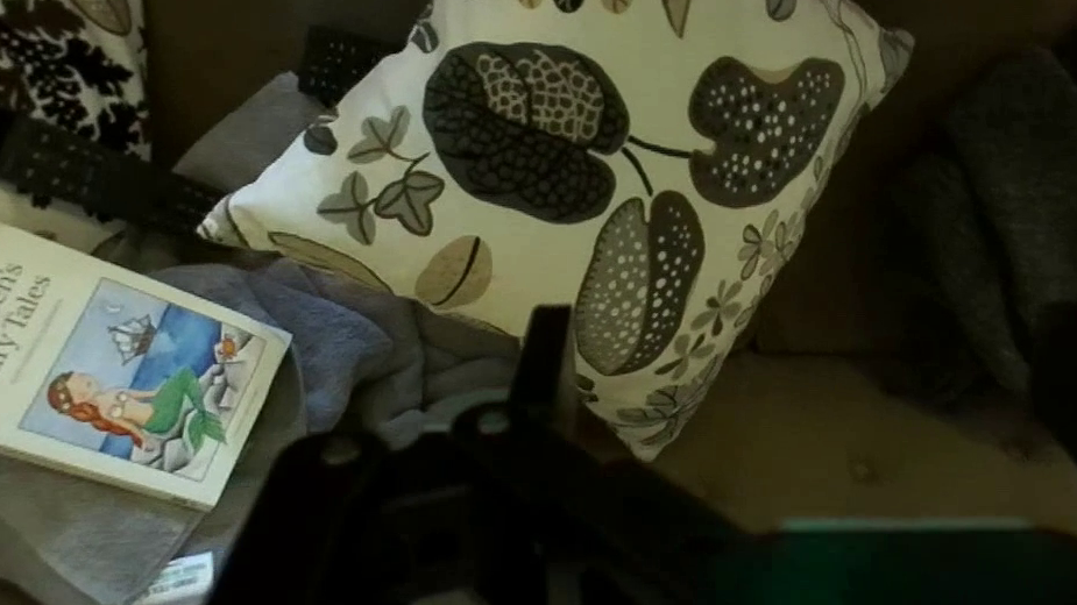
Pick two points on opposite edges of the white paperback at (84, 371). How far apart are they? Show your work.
Actual size ≈ 12.7 cm
Endpoints: (49, 465), (123, 269)
Size in pixels = sqrt((123 - 49)^2 + (465 - 269)^2) = 210 px
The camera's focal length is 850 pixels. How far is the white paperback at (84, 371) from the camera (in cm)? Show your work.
Distance from the camera = focal length * actual size / size in pixels = 850 * 12.7 / 210 = 51.4 cm
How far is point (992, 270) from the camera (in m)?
0.756
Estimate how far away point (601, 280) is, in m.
0.553
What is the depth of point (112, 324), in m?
0.560
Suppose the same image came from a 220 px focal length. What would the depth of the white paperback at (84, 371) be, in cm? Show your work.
Distance from the camera = focal length * actual size / size in pixels = 220 * 12.7 / 210 = 13.3 cm
